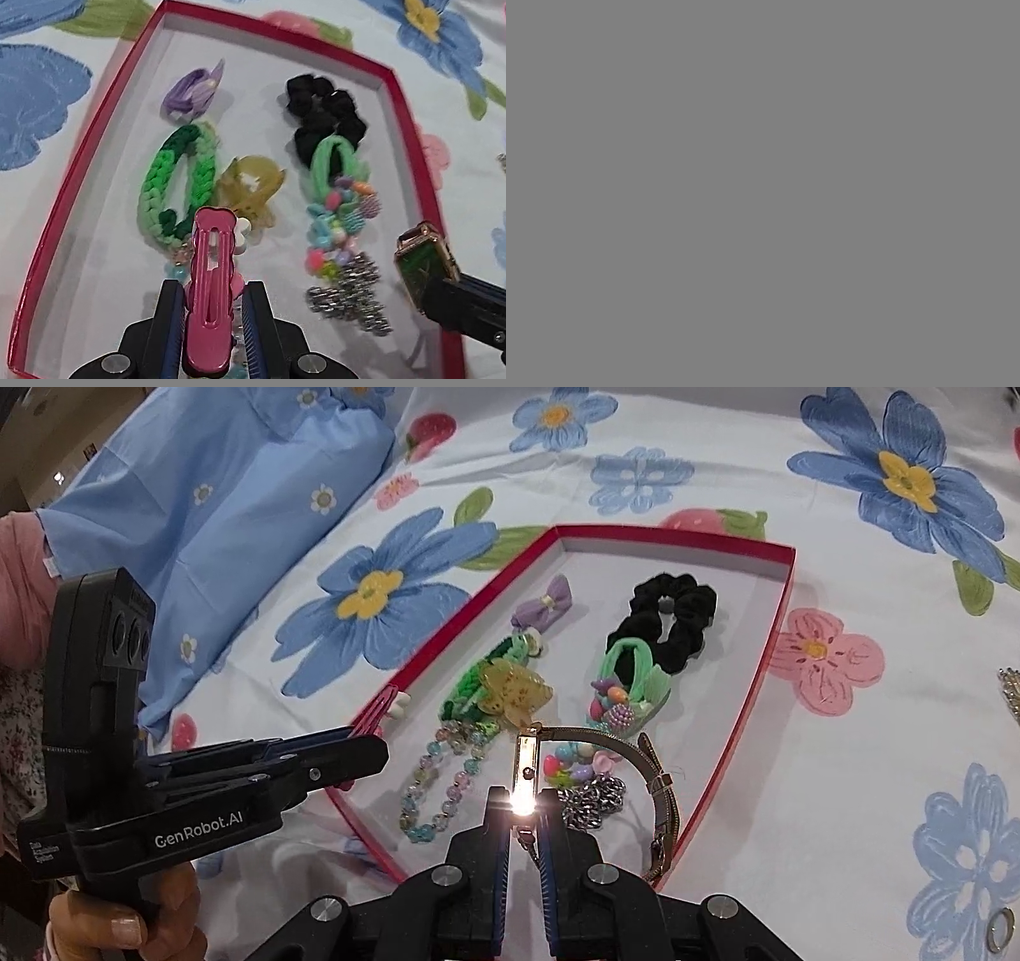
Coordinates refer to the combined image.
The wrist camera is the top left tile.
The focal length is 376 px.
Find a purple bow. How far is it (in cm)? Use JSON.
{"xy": [193, 90], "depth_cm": 22.8}
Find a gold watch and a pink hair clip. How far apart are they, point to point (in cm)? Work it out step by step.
Gold watch: pixel (424, 254), depth ≈ 14.0 cm
Pink hair clip: pixel (211, 284), depth ≈ 12.0 cm
Gap in the image plane ≈ 9.1 cm
Depth gap = 14.0 - 12.0 = 2.0 cm
Total distance = sqrt(gap in the image plane^2 + depth gap^2) = sqrt(9.1^2 + 2.0^2) = 9.3 cm
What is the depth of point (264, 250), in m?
0.199
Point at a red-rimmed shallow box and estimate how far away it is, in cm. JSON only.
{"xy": [84, 157], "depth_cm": 17.9}
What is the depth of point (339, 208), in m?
0.210
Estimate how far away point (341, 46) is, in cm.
32.2
